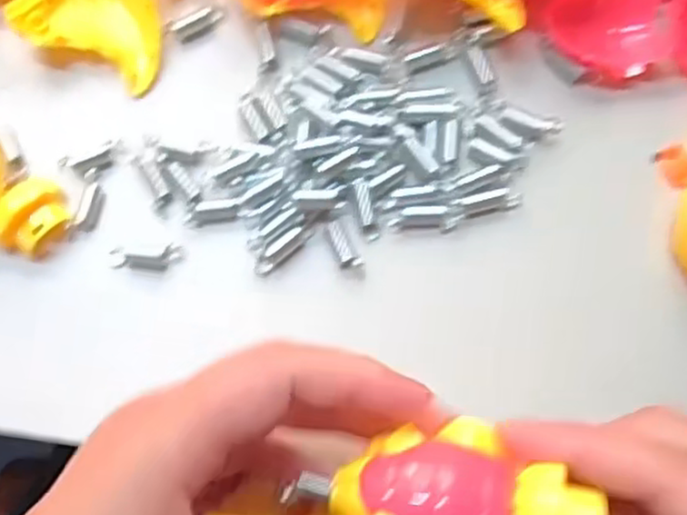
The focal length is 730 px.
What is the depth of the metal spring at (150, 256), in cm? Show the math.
Edge pixels: (111, 262), (183, 256)
True span: about 2.7 cm
Apparent span = sqrt((183 - 111)^2 + (262 - 256)^2) = 72 px
Depth = focal length * true span / apparent span = 730 * 2.7 / 72 = 27.4 cm
